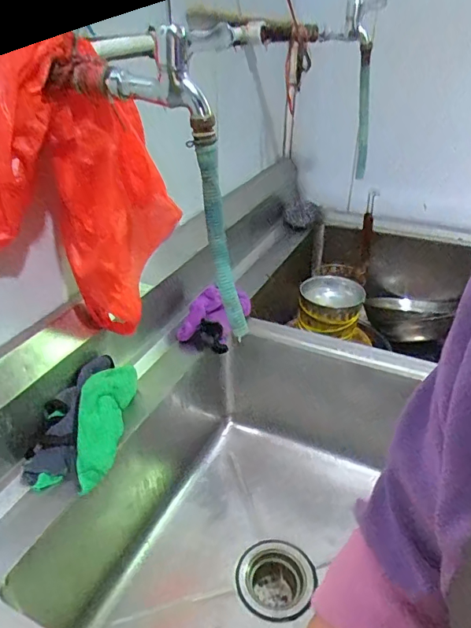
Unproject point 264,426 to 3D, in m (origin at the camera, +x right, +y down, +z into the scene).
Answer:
(0.055, 0.213, 0.901)

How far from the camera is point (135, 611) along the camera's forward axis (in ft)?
2.144

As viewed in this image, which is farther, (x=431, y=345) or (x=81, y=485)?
(x=431, y=345)

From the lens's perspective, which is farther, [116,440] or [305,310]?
[305,310]

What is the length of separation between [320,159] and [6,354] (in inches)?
35.60

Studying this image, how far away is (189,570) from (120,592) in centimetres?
10.3

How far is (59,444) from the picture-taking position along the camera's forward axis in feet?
1.878

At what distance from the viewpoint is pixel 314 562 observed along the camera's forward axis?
744mm

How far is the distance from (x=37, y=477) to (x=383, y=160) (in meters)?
0.934

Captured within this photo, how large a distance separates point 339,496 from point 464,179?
0.769 meters

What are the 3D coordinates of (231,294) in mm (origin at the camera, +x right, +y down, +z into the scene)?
(-4, -20, 487)

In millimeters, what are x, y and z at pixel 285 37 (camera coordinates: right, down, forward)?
(106, -589, 1012)

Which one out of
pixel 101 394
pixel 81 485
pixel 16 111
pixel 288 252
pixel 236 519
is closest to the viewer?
pixel 16 111

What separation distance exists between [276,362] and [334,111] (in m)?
0.584

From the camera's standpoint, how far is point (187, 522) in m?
0.762

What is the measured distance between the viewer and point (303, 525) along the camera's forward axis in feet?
2.565

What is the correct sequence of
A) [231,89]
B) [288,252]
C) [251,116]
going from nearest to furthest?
[231,89] → [251,116] → [288,252]

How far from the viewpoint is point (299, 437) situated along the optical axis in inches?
34.61

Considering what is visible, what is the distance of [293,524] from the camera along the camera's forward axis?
0.784 m

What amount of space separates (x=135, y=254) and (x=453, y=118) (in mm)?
825

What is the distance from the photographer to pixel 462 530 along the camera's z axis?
0.763 feet

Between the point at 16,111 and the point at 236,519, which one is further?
the point at 236,519

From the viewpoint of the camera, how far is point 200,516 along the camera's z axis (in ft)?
2.537
